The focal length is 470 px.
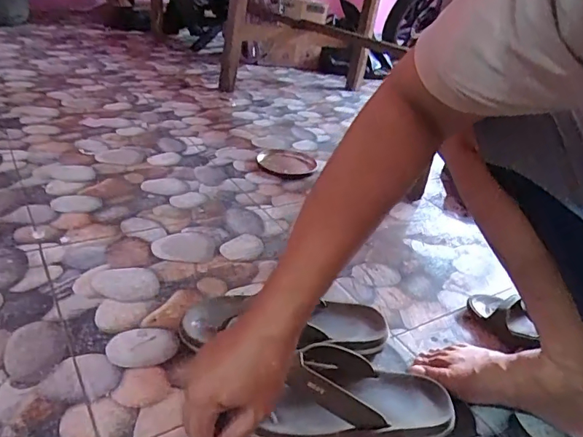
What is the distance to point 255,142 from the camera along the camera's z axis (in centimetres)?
133.1

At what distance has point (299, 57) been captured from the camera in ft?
7.402

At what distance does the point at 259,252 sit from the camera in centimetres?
82.3

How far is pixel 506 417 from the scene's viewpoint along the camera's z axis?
22.54 inches

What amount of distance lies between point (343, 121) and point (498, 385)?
45.88 inches

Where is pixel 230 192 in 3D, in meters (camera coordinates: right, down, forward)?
(-0.131, -0.056, 1.015)

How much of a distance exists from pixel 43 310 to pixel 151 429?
0.254 meters

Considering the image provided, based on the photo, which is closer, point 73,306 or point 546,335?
point 546,335

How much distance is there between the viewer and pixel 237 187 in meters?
1.036

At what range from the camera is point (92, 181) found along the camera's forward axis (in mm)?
1005

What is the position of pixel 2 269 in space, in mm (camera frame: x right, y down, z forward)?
(-436, 77, 717)

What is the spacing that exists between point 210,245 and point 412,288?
0.358 metres

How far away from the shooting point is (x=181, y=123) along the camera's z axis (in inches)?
55.19

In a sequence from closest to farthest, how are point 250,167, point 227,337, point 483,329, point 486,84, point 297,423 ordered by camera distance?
1. point 486,84
2. point 227,337
3. point 297,423
4. point 483,329
5. point 250,167

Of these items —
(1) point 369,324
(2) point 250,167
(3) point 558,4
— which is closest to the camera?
(3) point 558,4

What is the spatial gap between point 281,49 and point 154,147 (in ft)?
3.844

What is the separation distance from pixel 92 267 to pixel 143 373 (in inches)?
9.49

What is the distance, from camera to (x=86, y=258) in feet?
2.475

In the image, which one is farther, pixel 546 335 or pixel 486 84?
pixel 546 335

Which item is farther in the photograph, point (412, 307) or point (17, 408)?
point (412, 307)

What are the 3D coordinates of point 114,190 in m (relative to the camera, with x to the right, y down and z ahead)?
(-0.368, -0.059, 0.980)

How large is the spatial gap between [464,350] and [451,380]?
69mm

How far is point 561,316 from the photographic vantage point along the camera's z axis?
0.510 meters
